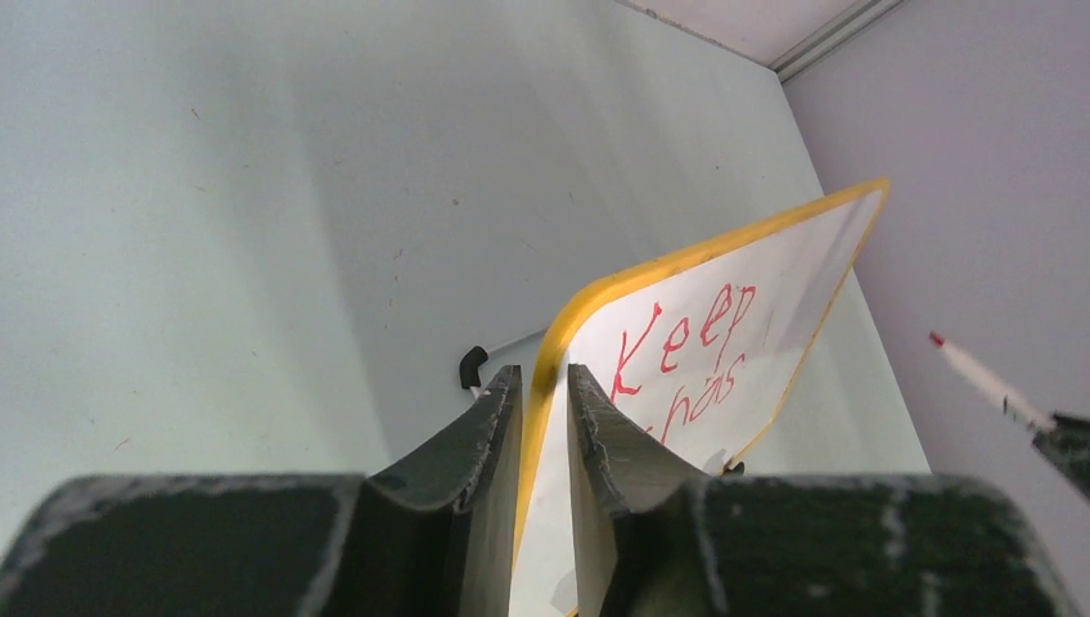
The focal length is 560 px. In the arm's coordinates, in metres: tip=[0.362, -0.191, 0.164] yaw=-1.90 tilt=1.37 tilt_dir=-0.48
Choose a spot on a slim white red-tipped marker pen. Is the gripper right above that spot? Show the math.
Slim white red-tipped marker pen: at (996, 391)
Where the gripper would land: (543, 379)
Offset right in the picture: about 0.210 m
Offset up in the picture: about 0.022 m (as if seen from straight overhead; perspective puts the point's pixel below the landing spot)
Picture right, in the arm's axes = (cos(yaw), sin(yaw)) = (cos(-1.90), sin(-1.90)) = (-0.323, -0.946)
Picture up, in the arm's axes = (-sin(yaw), cos(yaw)) = (0.946, -0.323)
Move = offset right * picture right + offset up * picture up = 0.210 * (-0.323, -0.946) + 0.022 * (0.946, -0.323) = (-0.047, -0.206) m
Goal = tip + move = (0.362, -0.191) + (-0.047, -0.206) = (0.315, -0.397) m
Length of the move = sqrt((-0.047)^2 + (-0.206)^2) = 0.211 m
Lined up (within 0.02 m)? 0.211 >= 0.02, so no
